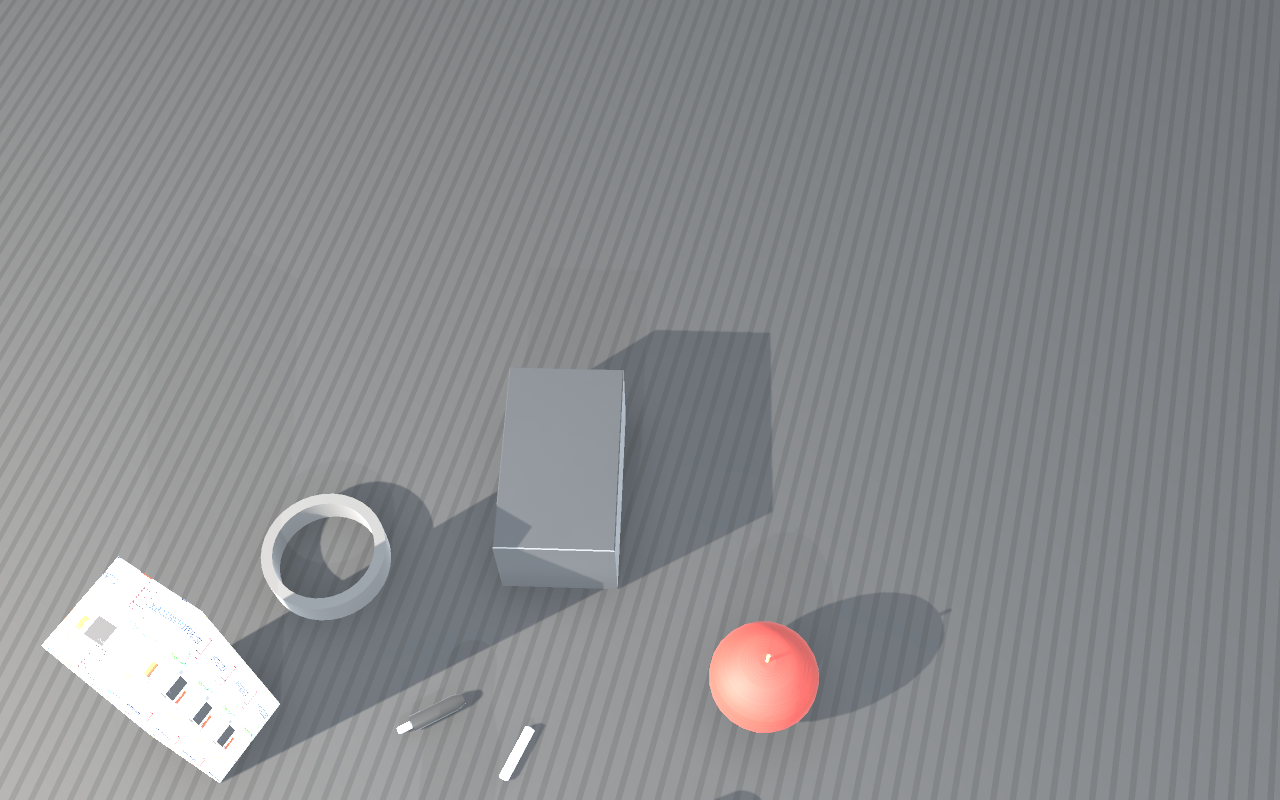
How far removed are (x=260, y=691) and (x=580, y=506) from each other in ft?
0.836

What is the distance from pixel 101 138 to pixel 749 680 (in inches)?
30.55

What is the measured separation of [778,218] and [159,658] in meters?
0.639

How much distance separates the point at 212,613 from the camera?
1.012m

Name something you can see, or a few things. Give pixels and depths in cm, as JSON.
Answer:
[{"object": "plug", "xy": [433, 713], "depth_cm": 96.2}]

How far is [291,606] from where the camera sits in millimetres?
997

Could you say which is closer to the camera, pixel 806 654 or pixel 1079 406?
pixel 806 654

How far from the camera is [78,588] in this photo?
40.27 inches

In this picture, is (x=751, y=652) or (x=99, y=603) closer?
(x=99, y=603)

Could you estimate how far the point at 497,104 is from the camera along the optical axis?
1248 millimetres

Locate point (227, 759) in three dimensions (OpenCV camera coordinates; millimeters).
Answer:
(-287, 250, 943)

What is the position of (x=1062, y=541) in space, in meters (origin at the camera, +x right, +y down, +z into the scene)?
(0.322, 0.108, 1.033)

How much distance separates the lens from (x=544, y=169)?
121.1 cm

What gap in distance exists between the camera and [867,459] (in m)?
1.068

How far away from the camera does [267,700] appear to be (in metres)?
0.955

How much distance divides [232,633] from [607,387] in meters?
0.332

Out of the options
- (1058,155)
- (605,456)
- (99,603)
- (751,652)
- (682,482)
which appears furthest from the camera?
(1058,155)

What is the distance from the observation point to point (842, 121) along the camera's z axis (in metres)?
1.234
